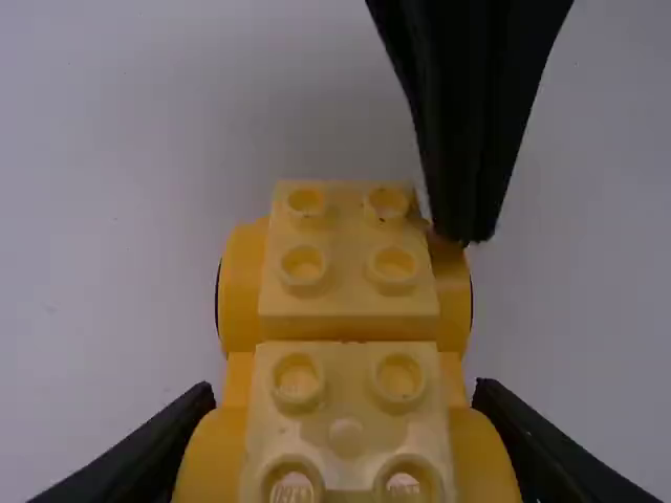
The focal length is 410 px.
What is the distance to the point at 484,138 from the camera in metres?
0.070

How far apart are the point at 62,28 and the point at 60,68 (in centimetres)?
3.9

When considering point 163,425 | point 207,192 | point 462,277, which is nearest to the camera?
point 163,425

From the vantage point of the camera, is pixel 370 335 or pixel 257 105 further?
pixel 257 105

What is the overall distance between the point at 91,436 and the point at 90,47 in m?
0.188

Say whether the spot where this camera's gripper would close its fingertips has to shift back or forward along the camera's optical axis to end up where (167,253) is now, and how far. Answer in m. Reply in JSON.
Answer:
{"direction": "forward", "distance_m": 0.034}

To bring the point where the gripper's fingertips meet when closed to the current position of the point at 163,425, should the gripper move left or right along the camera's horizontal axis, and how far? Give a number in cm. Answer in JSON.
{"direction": "left", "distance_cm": 3.2}

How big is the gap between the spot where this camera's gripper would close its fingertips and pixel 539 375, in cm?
5.5

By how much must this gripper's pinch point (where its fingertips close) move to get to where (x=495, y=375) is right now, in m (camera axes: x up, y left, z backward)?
(0.002, -0.040, -0.015)

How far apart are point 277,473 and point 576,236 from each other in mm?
127

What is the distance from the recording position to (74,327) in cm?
11.2

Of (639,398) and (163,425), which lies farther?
(639,398)

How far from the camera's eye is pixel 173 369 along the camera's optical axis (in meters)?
0.107

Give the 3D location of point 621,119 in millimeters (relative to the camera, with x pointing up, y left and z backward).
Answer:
(61, -125, -183)

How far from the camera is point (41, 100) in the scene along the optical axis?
17.2cm

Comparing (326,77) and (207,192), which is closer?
(207,192)

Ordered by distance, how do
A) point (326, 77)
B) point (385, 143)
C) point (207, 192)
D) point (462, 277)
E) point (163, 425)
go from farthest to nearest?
point (326, 77) → point (385, 143) → point (207, 192) → point (462, 277) → point (163, 425)

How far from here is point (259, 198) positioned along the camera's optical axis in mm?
144

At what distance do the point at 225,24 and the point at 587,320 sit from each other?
22.0cm

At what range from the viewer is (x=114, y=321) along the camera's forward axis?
4.48 inches

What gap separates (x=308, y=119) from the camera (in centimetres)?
17.2

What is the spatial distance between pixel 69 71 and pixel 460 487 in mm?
223

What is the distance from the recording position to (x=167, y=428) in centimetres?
6.9

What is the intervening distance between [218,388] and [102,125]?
0.124 metres

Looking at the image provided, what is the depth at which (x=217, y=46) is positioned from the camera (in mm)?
204

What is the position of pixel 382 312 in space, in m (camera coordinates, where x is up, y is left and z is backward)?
(-0.010, -0.007, -0.074)

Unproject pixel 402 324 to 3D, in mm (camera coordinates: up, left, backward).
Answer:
(-13, -10, -75)
